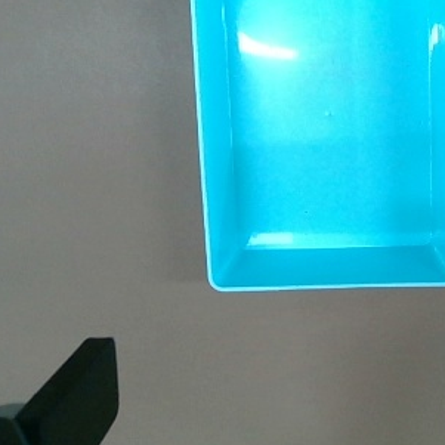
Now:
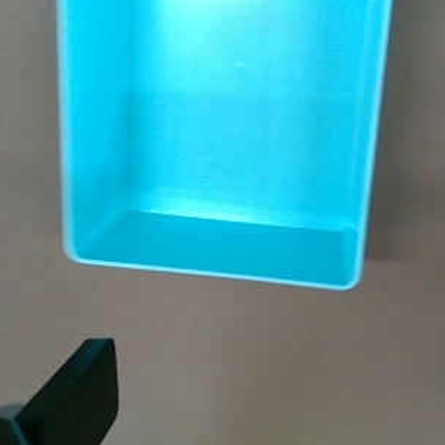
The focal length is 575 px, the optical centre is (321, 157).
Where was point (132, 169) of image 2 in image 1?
[241, 213]
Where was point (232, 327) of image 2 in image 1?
[339, 345]
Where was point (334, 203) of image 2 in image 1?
[418, 221]
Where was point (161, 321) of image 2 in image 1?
[276, 348]
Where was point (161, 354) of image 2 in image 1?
[277, 378]
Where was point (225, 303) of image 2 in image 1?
[331, 324]
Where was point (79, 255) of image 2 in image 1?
[218, 285]
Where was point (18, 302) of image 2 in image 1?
[146, 346]
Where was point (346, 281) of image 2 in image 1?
out of view
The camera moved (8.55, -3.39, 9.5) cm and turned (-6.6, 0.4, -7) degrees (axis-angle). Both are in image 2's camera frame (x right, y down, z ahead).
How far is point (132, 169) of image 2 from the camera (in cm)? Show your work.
Match in image 1: (241, 213)
Lens distortion: small
With the camera's turn undone = (241, 213) rotated by (6.6, -0.4, 7) degrees = (235, 136)
Shift in x = 235 − 132 = 103 px
Pixels from centre = 235 − 321 = -86 px
Depth = (focal length × move right − pixels from centre × move ahead) ÷ shift = (575 × 8.55 − (-86) × 9.5) ÷ 103 = (4916.25 − (-817)) ÷ 103 = 5733.25 ÷ 103 = 55.7 cm
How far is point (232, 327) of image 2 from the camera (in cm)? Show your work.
Match in image 1: (339, 345)
Lens distortion: small
With the camera's turn undone = (339, 345) rotated by (6.6, -0.4, 7) degrees = (316, 275)
Shift in x = 316 − 232 = 84 px
Pixels from centre = 316 − 321 = -5 px
Depth = (focal length × move right − pixels from centre × move ahead) ÷ shift = (575 × 8.55 − (-5) × 9.5) ÷ 84 = (4916.25 − (-47.5)) ÷ 84 = 4963.75 ÷ 84 = 59.1 cm
